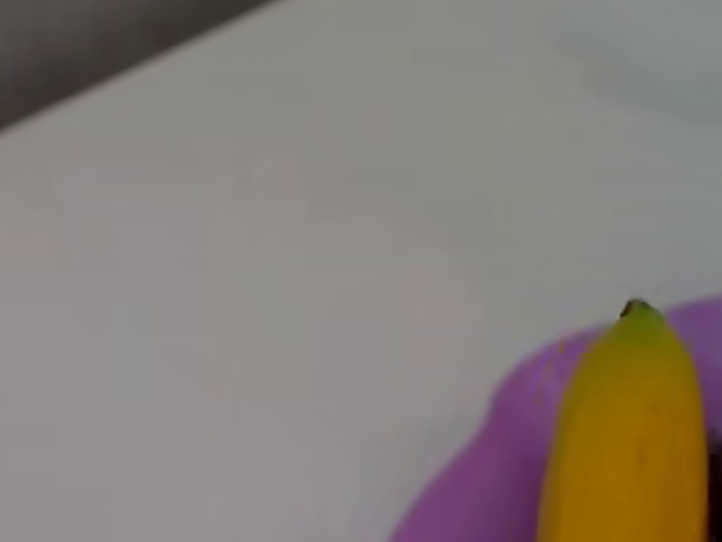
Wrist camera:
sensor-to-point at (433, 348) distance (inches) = 13.7
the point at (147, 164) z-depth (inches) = 17.6
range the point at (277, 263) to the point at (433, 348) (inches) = 3.1
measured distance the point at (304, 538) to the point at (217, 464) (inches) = 1.7
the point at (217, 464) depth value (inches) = 12.9
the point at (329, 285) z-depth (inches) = 14.9
